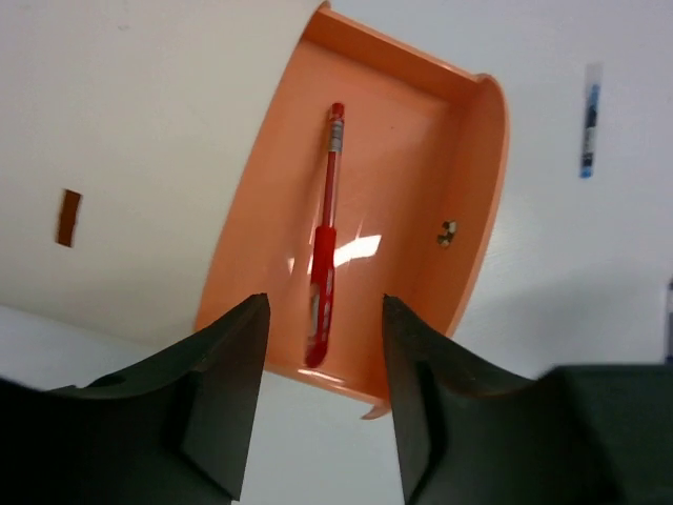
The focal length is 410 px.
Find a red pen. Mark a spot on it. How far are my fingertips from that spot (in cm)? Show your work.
Where the fingertips would meet: pixel (321, 304), depth ~ 14.9 cm
Red pen: pixel (326, 231), depth ~ 23.0 cm
Forward = object depth - fingertip depth = 23.0 - 14.9 = 8.1 cm
Right of the fingertips ~ -0.1 cm
Down from the fingertips ~ -3.0 cm
Distance = sqrt(forward**2 + right**2 + down**2) = sqrt(8.1**2 + (-0.1)**2 + (-3.0)**2) = 8.6 cm
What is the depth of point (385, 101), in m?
0.249
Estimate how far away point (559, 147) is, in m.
0.468
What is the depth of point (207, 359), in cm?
8.7
